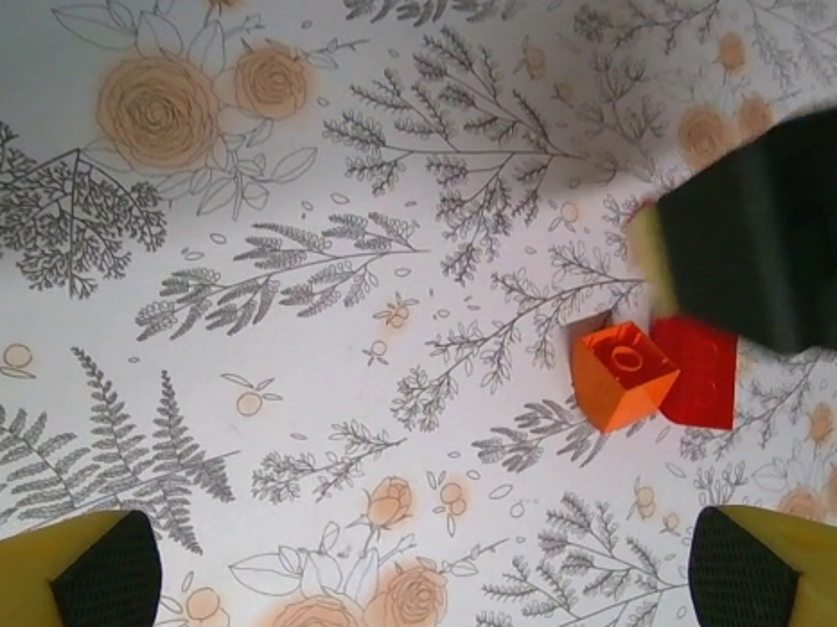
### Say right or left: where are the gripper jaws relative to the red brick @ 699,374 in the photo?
Left

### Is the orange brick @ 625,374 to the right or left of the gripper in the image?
Right

